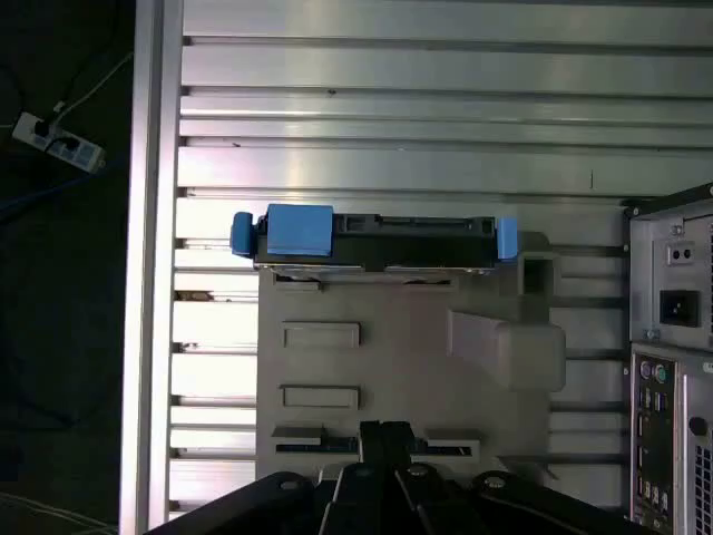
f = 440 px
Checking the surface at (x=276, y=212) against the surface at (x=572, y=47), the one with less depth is the surface at (x=276, y=212).
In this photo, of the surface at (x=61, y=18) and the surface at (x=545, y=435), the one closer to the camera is the surface at (x=545, y=435).
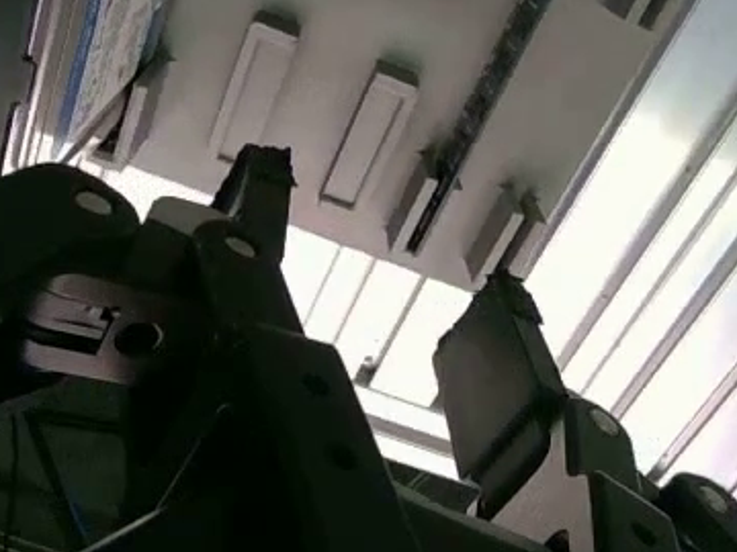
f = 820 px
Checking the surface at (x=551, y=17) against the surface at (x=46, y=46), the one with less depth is the surface at (x=46, y=46).
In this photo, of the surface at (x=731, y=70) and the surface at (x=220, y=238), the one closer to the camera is the surface at (x=220, y=238).
